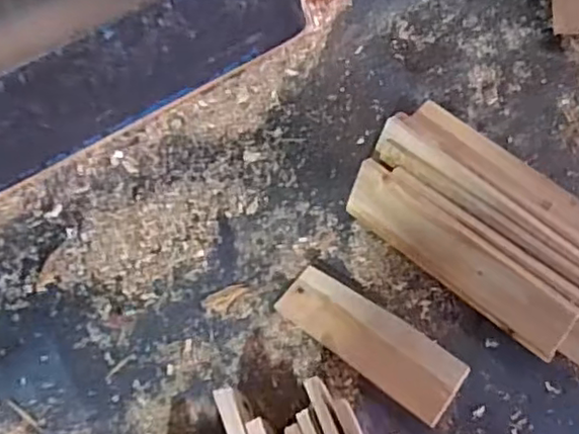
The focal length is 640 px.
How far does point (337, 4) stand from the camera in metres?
0.863

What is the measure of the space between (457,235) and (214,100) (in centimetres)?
36.2

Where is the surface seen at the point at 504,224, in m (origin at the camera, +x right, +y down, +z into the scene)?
(0.224, 0.008, 0.637)

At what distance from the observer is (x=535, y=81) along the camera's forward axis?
770mm

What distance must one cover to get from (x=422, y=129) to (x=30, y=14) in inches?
14.93

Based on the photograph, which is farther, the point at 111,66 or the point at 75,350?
the point at 75,350

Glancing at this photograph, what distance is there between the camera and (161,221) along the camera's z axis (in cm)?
77.8

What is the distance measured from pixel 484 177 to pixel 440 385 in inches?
8.74

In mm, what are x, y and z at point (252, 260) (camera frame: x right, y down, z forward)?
(-35, 47, 739)

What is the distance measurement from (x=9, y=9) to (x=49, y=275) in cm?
29.5

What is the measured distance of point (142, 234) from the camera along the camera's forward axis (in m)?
0.775

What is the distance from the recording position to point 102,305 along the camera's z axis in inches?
29.27

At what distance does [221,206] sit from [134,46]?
236 mm

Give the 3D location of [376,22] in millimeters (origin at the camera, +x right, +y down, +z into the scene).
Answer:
(118, -261, 842)

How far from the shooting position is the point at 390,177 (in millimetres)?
683

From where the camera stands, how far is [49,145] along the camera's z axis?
0.637 metres

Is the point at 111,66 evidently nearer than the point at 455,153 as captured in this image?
Yes

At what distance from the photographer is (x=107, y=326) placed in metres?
0.733

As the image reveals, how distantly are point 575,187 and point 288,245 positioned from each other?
33.8 cm

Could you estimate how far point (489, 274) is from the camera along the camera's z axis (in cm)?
62.8
